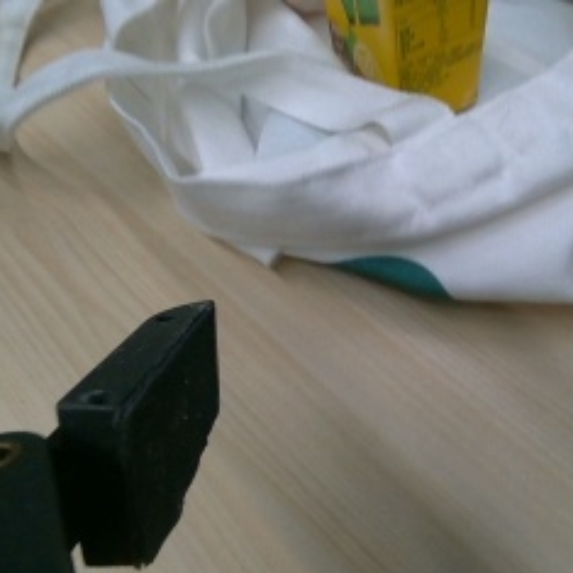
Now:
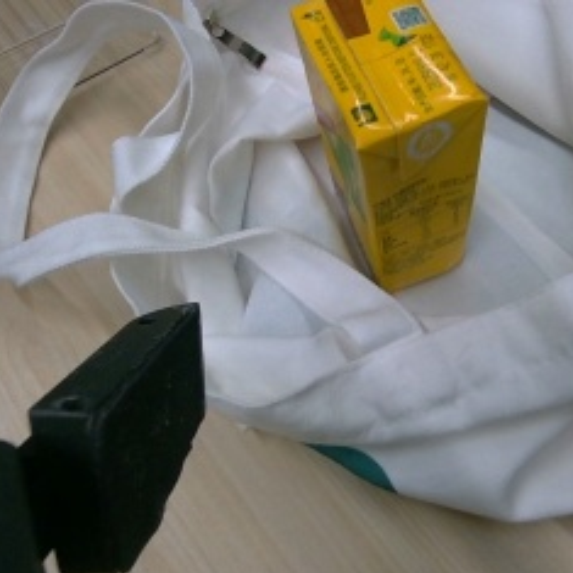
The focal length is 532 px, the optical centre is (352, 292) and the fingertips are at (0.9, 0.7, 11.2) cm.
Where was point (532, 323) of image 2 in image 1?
out of view
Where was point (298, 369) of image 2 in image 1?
[325, 167]
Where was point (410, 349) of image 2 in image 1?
[444, 131]
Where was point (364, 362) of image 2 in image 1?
[396, 150]
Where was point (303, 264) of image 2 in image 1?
[313, 91]
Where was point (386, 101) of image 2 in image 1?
out of view
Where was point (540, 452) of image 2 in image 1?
out of view
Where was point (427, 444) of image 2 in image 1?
[475, 232]
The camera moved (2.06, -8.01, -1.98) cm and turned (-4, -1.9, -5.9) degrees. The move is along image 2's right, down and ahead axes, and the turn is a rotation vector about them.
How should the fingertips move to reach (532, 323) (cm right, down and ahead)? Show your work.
In image 1: out of view, so can't triangulate
Depth by eye ≈ 17.6 cm
Right of the camera = (x - centre x) × depth / focal length = (532 - 352) × 17.6 / 532 = 6.0 cm
Down from the camera = (y - centre y) × depth / focal length = (323 - 292) × 17.6 / 532 = 1.0 cm
Offset = (right, down, depth) - fingertips = (6.0, 1.0, 17.6) - (0.9, 0.7, 11.2) = (5.1, 0.3, 6.4) cm
Between the fingers? no
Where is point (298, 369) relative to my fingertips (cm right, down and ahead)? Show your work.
In image 1: (325, 167)
Lens distortion: small
Corrected for the turn = (325, 167) rotated by (4, 1.9, 5.9) degrees = (357, 126)
Shift in y = 126 - 369 = -243 px
Pixels from centre = 126 - 292 = -166 px
Depth = (focal length × move down - pixels from centre × move ahead) / shift = (532 × (-8.01) - (-166) × (-1.98)) / (-243) = (-4261.32 - 328.68) / (-243) = -4590 / (-243) = 18.9 cm
Right of the camera = (x - centre x) × depth / focal length = (298 - 352) × 18.9 / 532 = -1.9 cm
Down from the camera = (y - centre y) × depth / focal length = (369 - 292) × 18.9 / 532 = 2.7 cm
Offset = (right, down, depth) - fingertips = (-1.9, 2.7, 18.9) - (0.9, 0.7, 11.2) = (-2.8, 2.0, 7.7) cm
Between the fingers? no
